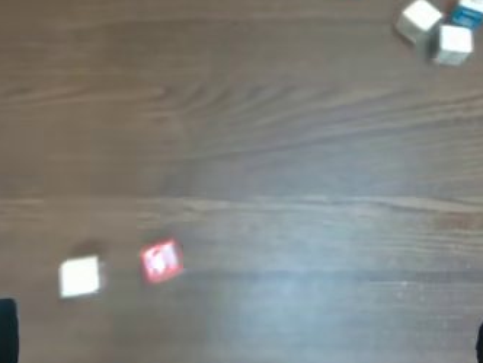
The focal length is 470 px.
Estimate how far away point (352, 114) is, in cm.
49.6
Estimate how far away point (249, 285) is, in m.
0.438
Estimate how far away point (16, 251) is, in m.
0.448
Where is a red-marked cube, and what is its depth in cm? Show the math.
Location: (160, 261)
Opposite edges: (143, 267), (181, 254)
Size in pixels = sqrt((181 - 143)**2 + (267 - 254)**2) = 40 px
Physical size ~ 3.4 cm
Depth = focal length * physical size / size in pixels = 470 * 3.4 / 40 = 40.0 cm
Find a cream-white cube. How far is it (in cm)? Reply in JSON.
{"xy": [80, 277], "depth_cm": 41.1}
